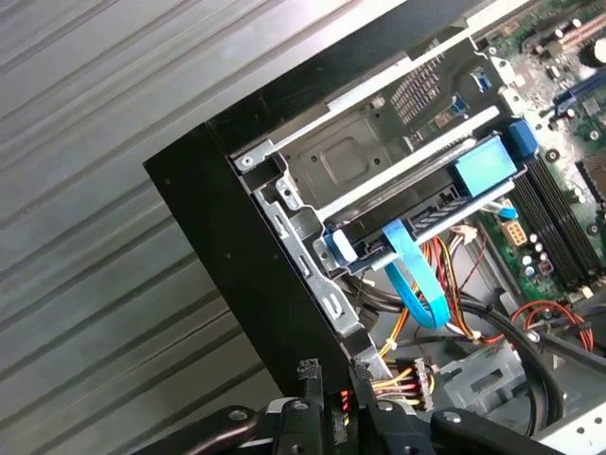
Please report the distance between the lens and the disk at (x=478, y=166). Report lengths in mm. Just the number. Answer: 189
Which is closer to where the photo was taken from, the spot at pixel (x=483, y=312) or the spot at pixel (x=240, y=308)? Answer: spot at pixel (x=240, y=308)
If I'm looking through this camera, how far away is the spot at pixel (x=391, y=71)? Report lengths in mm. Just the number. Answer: 178
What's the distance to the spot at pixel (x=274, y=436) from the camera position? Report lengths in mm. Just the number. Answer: 98
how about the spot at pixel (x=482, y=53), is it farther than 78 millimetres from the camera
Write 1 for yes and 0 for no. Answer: 1
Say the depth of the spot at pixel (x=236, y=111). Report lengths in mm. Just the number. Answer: 171
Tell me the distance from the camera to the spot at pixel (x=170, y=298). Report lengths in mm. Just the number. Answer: 353
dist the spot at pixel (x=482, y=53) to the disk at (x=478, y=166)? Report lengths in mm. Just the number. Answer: 57
